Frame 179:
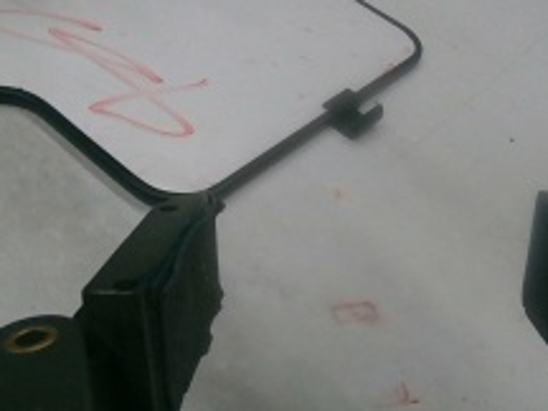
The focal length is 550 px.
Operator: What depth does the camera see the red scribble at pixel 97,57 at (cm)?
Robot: About 21.1 cm.
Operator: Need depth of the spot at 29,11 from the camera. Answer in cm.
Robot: The spot at 29,11 sits about 22.1 cm away.
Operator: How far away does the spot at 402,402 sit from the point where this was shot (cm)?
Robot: The depth is 14.5 cm.
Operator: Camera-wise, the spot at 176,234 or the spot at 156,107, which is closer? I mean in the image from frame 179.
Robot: The spot at 176,234 is the nearer one.
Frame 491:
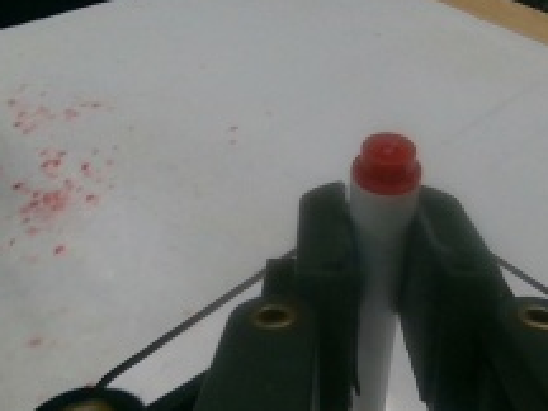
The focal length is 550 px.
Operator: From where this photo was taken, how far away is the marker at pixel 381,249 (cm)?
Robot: 9.2 cm.
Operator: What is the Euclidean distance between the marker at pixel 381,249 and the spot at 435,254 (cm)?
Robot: They're about 1.4 cm apart.
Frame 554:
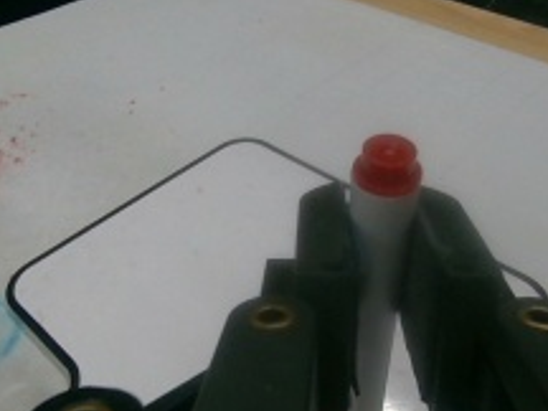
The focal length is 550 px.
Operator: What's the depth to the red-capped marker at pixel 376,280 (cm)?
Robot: It's about 9.5 cm away.
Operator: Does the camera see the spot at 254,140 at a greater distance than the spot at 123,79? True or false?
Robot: False.
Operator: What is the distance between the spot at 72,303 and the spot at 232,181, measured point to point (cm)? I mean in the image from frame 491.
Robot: That's roughly 9.0 cm.
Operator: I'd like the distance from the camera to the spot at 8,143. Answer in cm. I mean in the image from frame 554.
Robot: 35.8 cm.
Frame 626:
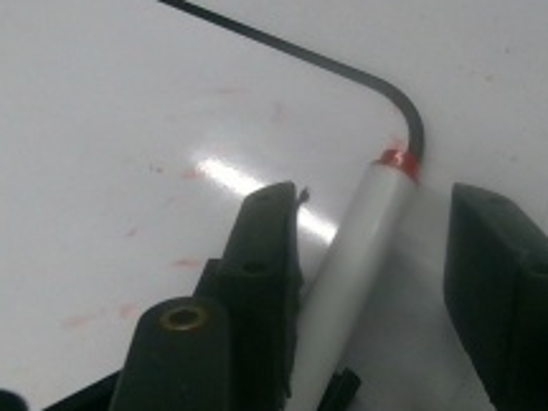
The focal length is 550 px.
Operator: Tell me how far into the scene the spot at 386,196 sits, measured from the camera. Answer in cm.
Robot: Roughly 11.6 cm from the viewpoint.
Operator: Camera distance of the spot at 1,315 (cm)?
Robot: About 11.7 cm.
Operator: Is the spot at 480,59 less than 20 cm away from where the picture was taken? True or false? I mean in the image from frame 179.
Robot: False.
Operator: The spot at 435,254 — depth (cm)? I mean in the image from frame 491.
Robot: Roughly 8.0 cm from the viewpoint.
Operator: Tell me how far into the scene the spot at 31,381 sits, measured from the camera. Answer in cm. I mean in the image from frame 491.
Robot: 19.1 cm or so.
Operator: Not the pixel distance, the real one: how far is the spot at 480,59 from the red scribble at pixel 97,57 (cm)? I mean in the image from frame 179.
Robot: Around 17.6 cm, point to point.
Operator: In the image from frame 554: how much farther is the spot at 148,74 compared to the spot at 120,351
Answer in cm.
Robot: Estimated 18.0 cm.
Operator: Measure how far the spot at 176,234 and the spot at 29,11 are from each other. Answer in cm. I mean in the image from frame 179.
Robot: About 17.4 cm apart.
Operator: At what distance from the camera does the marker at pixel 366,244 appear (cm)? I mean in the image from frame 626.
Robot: I'd say 11.0 cm.
